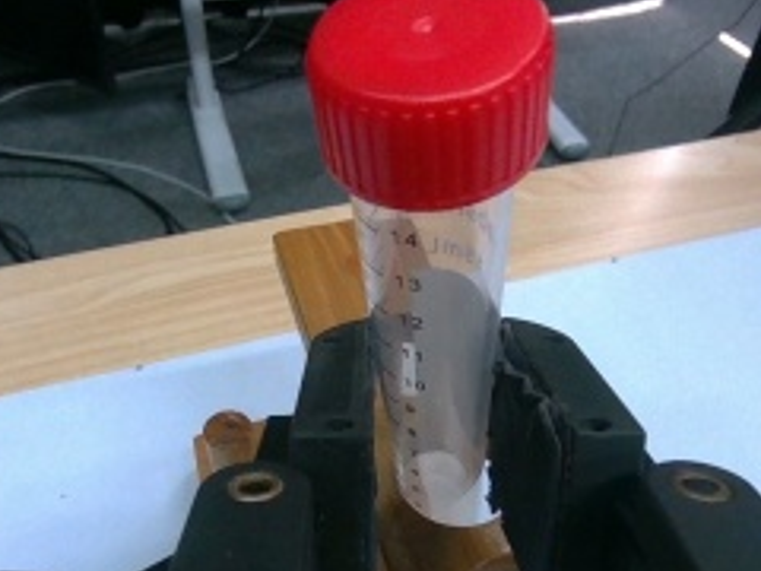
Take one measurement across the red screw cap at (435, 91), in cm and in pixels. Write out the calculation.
Physical span ≈ 2.1 cm
Endpoints: (312, 91), (550, 91)
Span in pixels = 550 − 312 = 238 px
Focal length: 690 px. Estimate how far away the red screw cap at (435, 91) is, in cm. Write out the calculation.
Depth = focal length × physical span ÷ span in pixels = 690 × 2.1 ÷ 238 = 6.1 cm
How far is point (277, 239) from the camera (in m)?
0.167
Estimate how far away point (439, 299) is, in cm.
7.6
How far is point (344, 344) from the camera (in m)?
0.098
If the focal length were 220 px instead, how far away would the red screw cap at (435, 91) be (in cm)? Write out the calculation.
Depth = focal length × physical span ÷ span in pixels = 220 × 2.1 ÷ 238 = 1.9 cm
